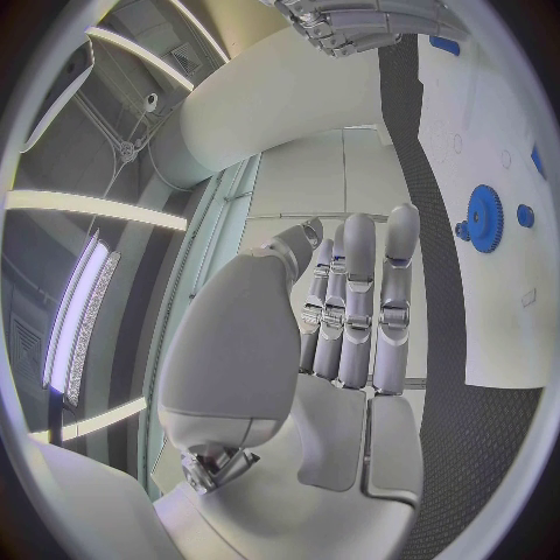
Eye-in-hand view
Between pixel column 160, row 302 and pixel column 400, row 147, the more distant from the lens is pixel column 160, row 302.
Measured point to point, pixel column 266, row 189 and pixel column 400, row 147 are 1184 mm apart.
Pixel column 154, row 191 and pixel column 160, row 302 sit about 950 mm from each other.
